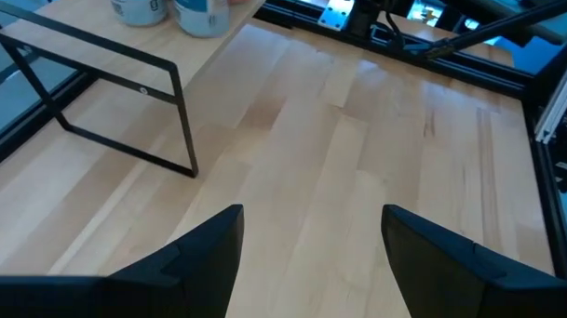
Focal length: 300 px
lens-to-spot at pixel <385, 112> distance: 52.0 centimeters
the spot at pixel <474, 180> depth value: 45.7 centimeters
front-most of the spot at pixel <398, 27>, the spot at pixel <451, 204>: The spot at pixel <451, 204>
the spot at pixel <438, 73> range from camera: 60.5 centimeters
